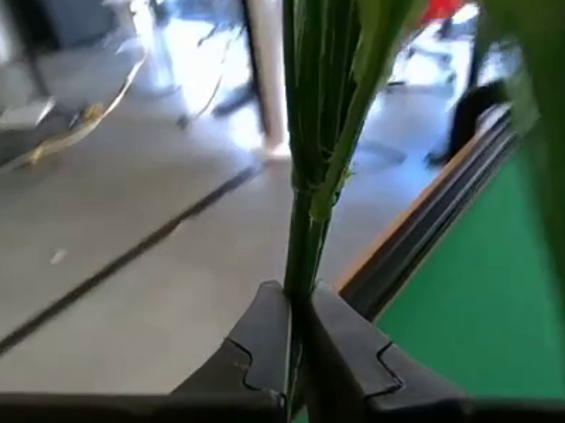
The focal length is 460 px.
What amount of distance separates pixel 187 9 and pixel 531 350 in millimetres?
4586

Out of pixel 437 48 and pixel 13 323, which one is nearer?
pixel 13 323

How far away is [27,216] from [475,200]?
2.31 meters

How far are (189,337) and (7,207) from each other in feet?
4.81

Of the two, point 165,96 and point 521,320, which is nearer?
point 521,320

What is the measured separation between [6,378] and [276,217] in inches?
44.65

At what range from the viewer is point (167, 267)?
1750mm

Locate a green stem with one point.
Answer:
(302,203)

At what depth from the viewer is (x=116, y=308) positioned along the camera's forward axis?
5.217ft

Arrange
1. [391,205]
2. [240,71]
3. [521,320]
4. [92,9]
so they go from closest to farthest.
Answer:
[521,320]
[391,205]
[240,71]
[92,9]

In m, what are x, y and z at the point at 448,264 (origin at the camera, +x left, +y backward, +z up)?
(-0.111, -0.314, -0.036)

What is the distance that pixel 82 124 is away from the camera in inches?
120.68

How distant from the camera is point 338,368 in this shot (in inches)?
2.73

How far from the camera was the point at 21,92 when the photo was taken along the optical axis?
341.6cm

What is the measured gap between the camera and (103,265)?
5.916 ft

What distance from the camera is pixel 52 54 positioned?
15.568ft

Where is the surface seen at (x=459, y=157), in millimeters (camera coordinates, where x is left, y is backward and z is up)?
(-150, -399, 46)

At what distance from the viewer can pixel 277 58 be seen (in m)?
2.15
